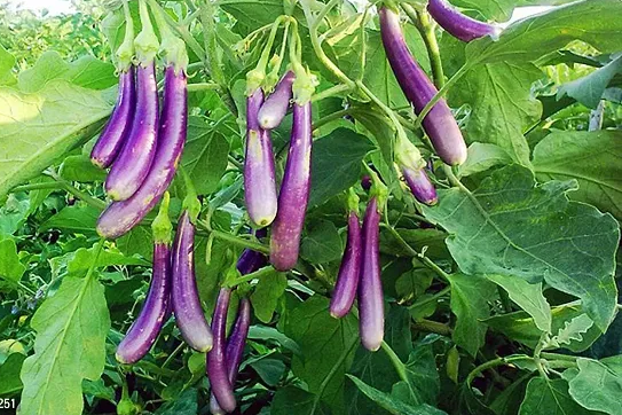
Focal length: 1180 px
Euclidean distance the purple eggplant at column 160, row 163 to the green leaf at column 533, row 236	15.4 inches
